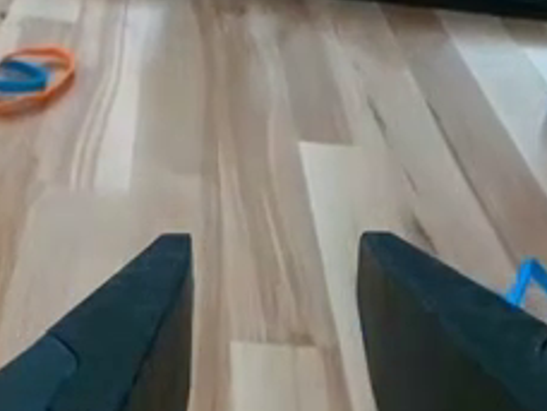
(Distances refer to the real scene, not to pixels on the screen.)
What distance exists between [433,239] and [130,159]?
0.498 feet

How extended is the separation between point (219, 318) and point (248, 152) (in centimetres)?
12.0

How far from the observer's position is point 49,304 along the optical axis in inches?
11.91

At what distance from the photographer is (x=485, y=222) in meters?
0.398

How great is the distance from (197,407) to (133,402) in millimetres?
223

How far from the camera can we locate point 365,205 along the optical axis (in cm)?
39.1

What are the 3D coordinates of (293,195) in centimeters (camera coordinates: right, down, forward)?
(0.9, -0.5, 38.6)

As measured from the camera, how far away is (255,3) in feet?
1.826

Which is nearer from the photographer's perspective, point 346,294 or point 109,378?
point 109,378

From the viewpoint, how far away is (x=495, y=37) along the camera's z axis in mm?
581

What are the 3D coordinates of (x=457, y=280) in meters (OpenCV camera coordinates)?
(0.021, 0.008, 0.092)

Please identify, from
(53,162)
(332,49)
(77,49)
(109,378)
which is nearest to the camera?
(109,378)

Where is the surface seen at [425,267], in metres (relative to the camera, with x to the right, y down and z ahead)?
(0.018, 0.007, 0.095)

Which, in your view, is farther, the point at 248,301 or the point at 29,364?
the point at 248,301

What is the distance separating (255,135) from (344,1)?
0.213 m

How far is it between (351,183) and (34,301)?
0.173m

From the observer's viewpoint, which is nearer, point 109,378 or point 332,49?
point 109,378

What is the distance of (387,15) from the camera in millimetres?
581

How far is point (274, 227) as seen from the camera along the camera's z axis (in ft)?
1.197

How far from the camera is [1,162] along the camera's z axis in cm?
36.4

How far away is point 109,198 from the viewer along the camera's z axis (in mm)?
358

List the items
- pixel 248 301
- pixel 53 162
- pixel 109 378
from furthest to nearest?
pixel 53 162 → pixel 248 301 → pixel 109 378

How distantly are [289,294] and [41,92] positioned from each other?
0.181 metres
